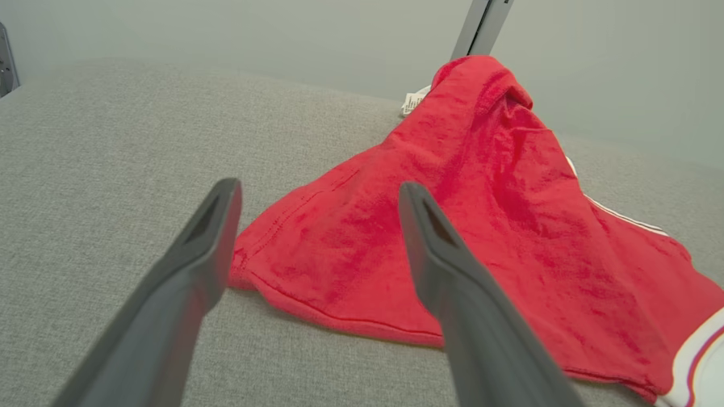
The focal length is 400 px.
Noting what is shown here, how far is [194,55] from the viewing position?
778 mm

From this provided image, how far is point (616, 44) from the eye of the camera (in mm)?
840

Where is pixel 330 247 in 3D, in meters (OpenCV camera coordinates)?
(-0.021, 0.028, 0.254)

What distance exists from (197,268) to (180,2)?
83.1cm

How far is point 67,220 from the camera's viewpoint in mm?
237

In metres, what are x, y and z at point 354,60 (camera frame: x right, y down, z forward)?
(-0.015, -0.305, 0.825)

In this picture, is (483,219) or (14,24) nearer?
(483,219)

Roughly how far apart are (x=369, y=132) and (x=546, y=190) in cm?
17.3

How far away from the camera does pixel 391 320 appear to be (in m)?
0.248

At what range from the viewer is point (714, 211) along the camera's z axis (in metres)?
0.487

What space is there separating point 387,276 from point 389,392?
0.230 feet

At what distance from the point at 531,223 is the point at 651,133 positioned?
2.813 feet

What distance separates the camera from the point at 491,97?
0.347 m

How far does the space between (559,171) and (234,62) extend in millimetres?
685

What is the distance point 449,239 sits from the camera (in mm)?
88

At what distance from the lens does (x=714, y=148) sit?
1.005 m

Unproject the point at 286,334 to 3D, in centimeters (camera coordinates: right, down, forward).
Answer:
(-4.4, 7.5, 22.8)

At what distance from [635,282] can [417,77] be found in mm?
633

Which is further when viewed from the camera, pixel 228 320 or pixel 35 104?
pixel 35 104

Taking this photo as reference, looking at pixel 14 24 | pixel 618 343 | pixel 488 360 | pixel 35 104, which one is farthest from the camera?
pixel 14 24

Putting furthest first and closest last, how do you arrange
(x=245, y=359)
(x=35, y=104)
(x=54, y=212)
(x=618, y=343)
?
(x=35, y=104)
(x=618, y=343)
(x=54, y=212)
(x=245, y=359)

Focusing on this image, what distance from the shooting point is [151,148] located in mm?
310
